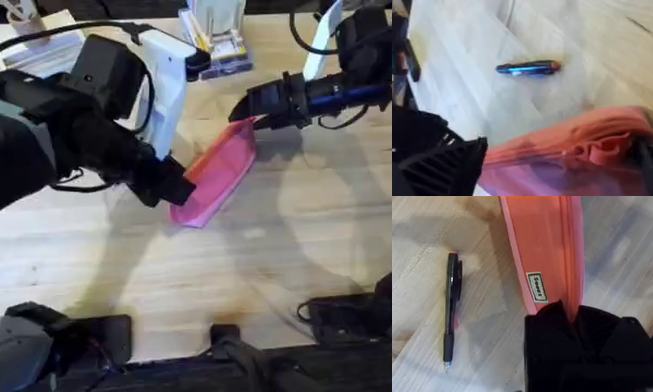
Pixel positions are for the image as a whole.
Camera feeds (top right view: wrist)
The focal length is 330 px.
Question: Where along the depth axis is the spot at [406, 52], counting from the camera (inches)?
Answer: Roughly 37.2 in from the viewpoint.

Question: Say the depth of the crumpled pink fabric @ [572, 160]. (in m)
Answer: I'd say 0.200 m.

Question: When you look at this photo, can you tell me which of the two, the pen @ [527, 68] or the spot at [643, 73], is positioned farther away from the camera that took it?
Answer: The pen @ [527, 68] is the farther one.

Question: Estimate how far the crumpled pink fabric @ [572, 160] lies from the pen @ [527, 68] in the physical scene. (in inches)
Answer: Around 7.5 in.

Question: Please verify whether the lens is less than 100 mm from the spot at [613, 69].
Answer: no

